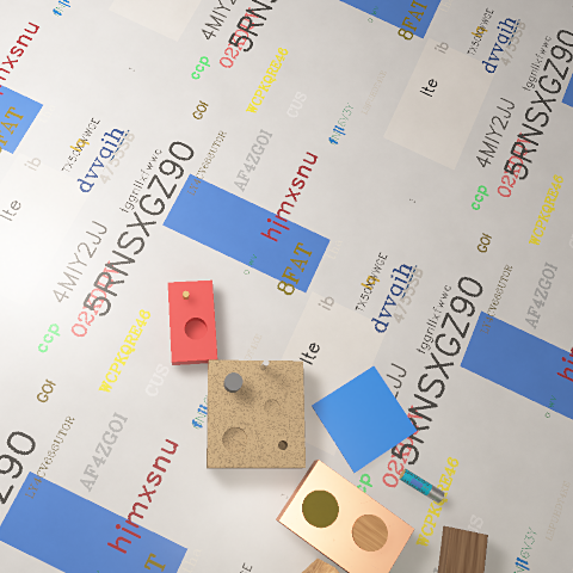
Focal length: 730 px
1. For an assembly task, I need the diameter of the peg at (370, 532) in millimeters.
37 mm.
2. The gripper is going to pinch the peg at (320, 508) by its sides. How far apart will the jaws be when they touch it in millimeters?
39 mm.
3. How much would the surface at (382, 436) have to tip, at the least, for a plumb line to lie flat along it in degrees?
90°.
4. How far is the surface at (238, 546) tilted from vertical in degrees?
90°.
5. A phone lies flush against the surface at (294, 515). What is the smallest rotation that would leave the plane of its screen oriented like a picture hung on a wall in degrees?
90°.
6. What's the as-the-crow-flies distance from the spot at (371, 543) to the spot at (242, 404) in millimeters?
199 mm.
